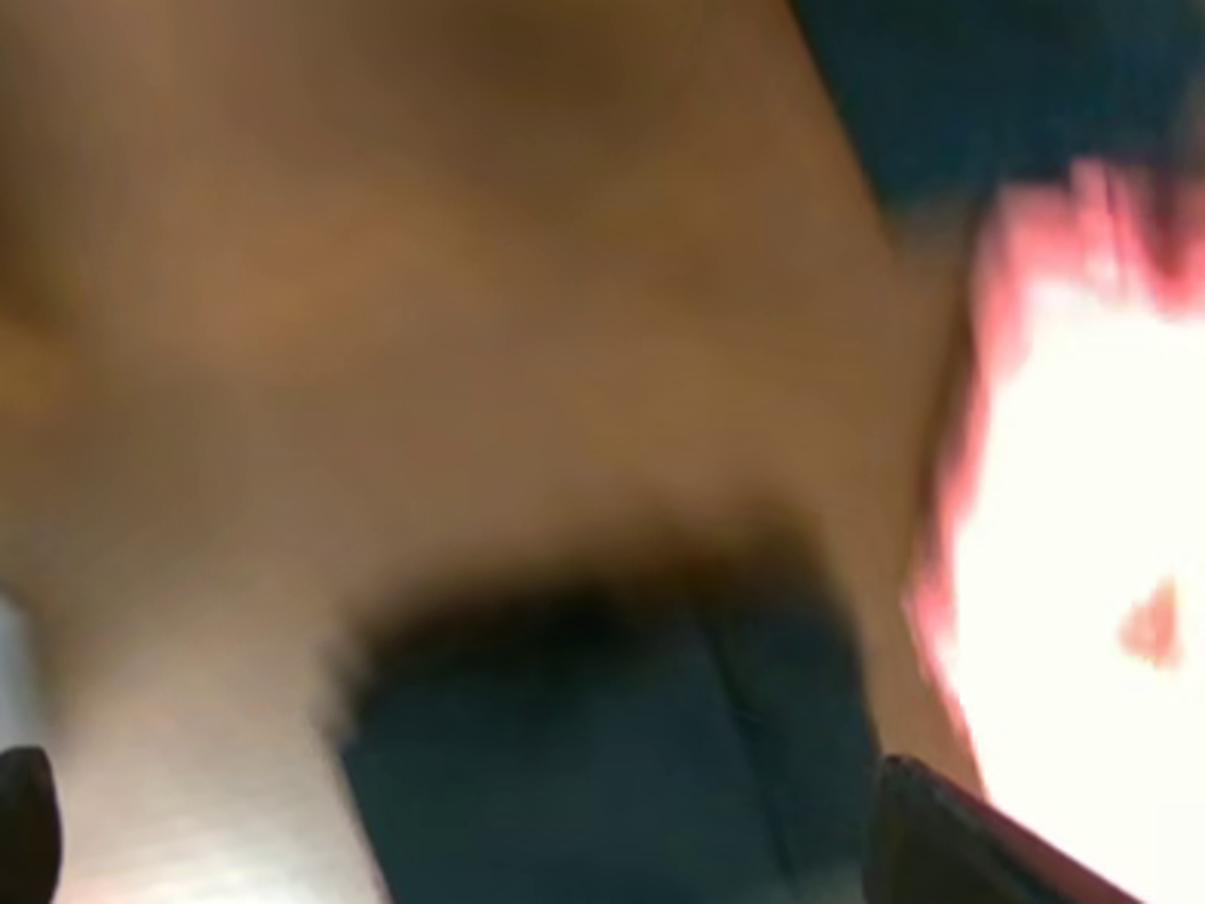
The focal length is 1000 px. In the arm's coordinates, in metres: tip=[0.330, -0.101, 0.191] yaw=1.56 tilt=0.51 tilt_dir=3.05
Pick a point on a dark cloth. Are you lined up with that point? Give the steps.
Dark cloth: at (608, 758)
Spot straight below the gripper: (435, 639)
Gap right in the image ≈ 0.044 m
Gap up in the image ≈ -0.027 m
Image right, in the arm's axes = (cos(yaw), sin(yaw)) = (cos(1.56), sin(1.56)) = (0.011, 1.000)
Image up, in the arm's axes = (-sin(yaw), cos(yaw)) = (-1.000, 0.011)
Move = gap right * image right + gap up * image up = 0.044 * (0.011, 1.000) + (-0.027) * (-1.000, 0.011) = (0.027, 0.044) m
New position = tip + move = (0.330, -0.101) + (0.027, 0.044) = (0.357, -0.057) m
Length of the move = sqrt(0.027^2 + 0.044^2) = 0.052 m
Lined up (within 0.02 m)? 0.052 >= 0.02, so no
